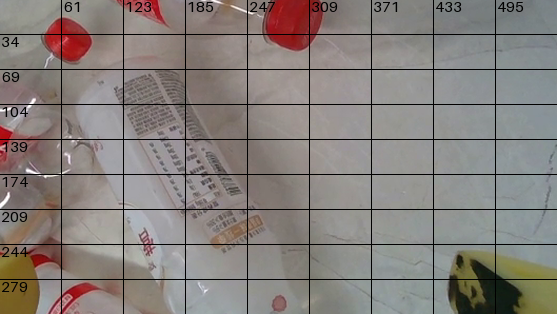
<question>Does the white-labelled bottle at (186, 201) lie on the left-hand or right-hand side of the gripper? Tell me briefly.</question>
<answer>For the white-labelled bottle at (186, 201), it's left.</answer>
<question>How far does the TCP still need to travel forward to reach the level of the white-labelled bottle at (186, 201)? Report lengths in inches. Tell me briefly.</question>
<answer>4.0 inches more.</answer>
